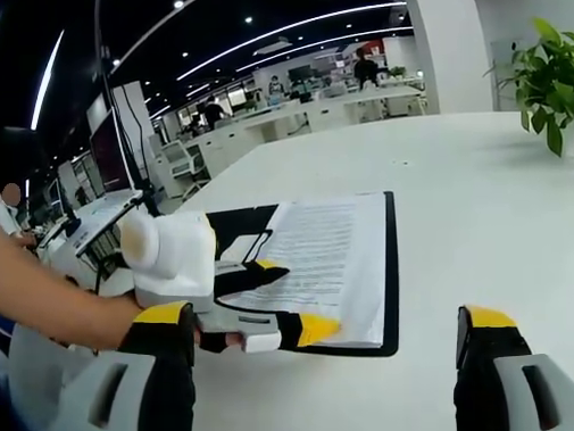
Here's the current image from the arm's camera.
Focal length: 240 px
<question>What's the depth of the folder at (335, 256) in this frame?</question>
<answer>30.8 centimeters</answer>
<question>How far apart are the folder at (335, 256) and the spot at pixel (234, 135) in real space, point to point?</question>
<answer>261.6 centimeters</answer>
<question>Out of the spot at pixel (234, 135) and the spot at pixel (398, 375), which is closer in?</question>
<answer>The spot at pixel (398, 375)</answer>
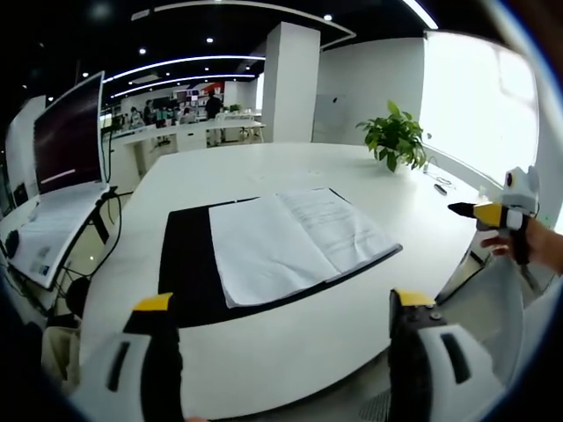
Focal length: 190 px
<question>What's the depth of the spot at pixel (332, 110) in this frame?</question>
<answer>311.6 centimeters</answer>
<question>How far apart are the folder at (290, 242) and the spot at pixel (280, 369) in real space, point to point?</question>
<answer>23.4 centimeters</answer>
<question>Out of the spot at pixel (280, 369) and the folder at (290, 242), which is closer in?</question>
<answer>The spot at pixel (280, 369)</answer>
